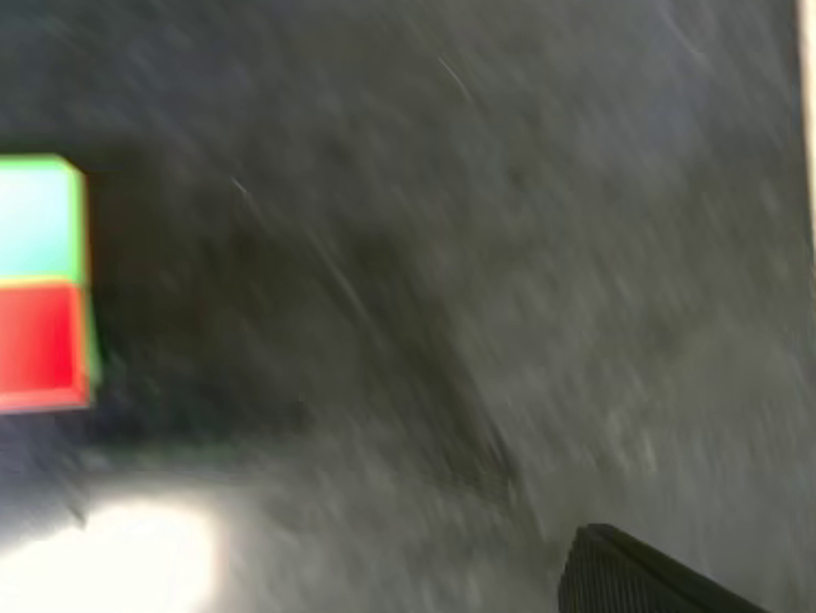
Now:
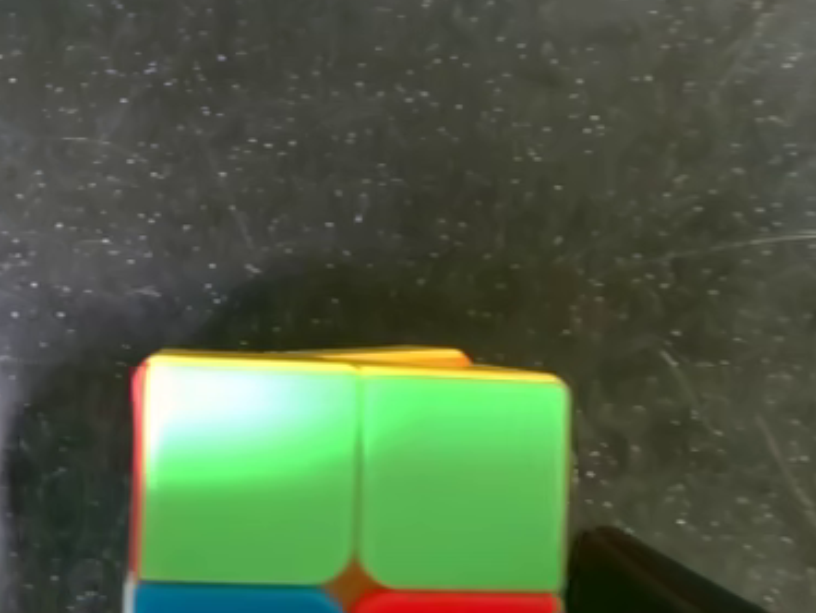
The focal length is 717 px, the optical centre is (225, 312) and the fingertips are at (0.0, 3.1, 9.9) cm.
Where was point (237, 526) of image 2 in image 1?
out of view
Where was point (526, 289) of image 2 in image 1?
[141, 149]
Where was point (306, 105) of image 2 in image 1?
out of view
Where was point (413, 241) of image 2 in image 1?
[59, 121]
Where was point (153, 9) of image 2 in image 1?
out of view
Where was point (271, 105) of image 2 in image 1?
out of view
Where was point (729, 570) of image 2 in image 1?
[289, 320]
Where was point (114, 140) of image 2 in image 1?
out of view
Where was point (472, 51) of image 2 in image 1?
out of view
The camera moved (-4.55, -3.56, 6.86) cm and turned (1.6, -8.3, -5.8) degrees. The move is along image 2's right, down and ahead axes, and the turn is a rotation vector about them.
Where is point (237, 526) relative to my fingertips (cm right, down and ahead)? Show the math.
In image 1: out of view, so can't triangulate
Estimated depth ~ 7.7 cm
Right of the camera = (x - centre x) * depth / focal length = (237 - 225) * 7.7 / 717 = 0.1 cm
Down from the camera = (y - centre y) * depth / focal length = (526 - 312) * 7.7 / 717 = 2.3 cm
Offset = (right, down, depth) - fingertips = (0.1, 2.3, 7.7) - (0.0, 3.1, 9.9) = (0.1, -0.8, -2.2) cm
Between the fingers? maybe
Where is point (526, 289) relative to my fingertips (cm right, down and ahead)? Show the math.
In image 1: (141, 149)
Lens distortion: small
Without the rotation = (141, 149) rotated by (-1.6, 8.3, 5.8) degrees = (261, 168)
Disparity in x = 261 - 526 = -265 px
Pixels from centre = 261 - 225 = 36 px
Depth = (focal length * move right - pixels from centre * move ahead) / disparity = (717 * (-4.55) - 36 * 6.86) / (-265) = (-3262.35 - 246.96) / (-265) = -3509.31 / (-265) = 13.2 cm
Right of the camera = (x - centre x) * depth / focal length = (526 - 225) * 13.2 / 717 = 5.5 cm
Down from the camera = (y - centre y) * depth / focal length = (289 - 312) * 13.2 / 717 = -0.4 cm
Offset = (right, down, depth) - fingertips = (5.5, -0.4, 13.2) - (0.0, 3.1, 9.9) = (5.5, -3.5, 3.3) cm
Between the fingers? no
